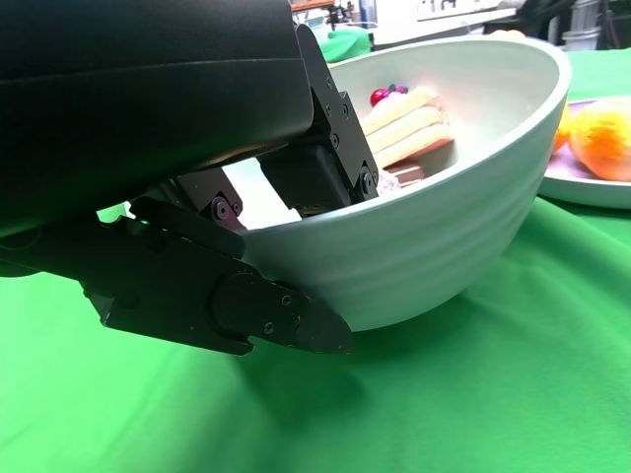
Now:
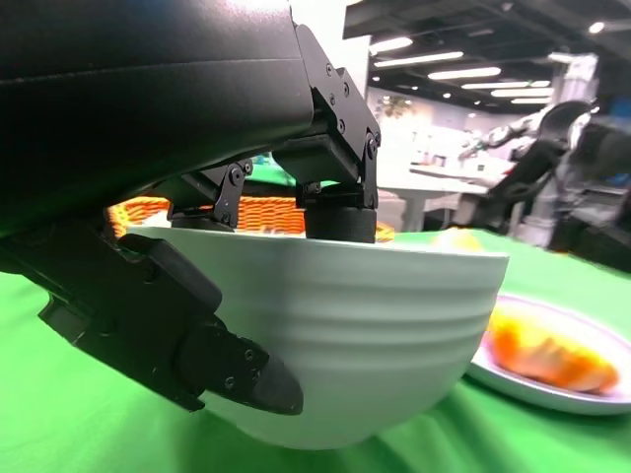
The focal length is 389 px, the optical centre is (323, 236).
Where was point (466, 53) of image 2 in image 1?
out of view
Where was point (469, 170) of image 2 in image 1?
[487, 2]
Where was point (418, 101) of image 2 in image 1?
out of view
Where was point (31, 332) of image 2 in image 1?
[62, 287]
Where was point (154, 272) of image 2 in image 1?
on the gripper
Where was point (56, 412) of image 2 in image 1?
[104, 357]
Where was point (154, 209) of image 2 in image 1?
hidden
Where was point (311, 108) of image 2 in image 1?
on the gripper
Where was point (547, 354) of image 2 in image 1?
out of view
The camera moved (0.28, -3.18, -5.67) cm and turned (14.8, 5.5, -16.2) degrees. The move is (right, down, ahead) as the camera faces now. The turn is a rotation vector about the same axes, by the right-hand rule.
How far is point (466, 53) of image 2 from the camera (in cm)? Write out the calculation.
In image 1: out of view, so can't triangulate
Depth by eye ≈ 536.7 cm
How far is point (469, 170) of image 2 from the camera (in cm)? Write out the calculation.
In image 1: (487, 2)
Lens distortion: small
Corrected for the turn = (487, 2) rotated by (-14.8, -5.5, 16.2) degrees = (470, 169)
Disparity in x = 470 - 469 = 1 px, too small to triangulate
Depth by eye ≈ 300.6 cm
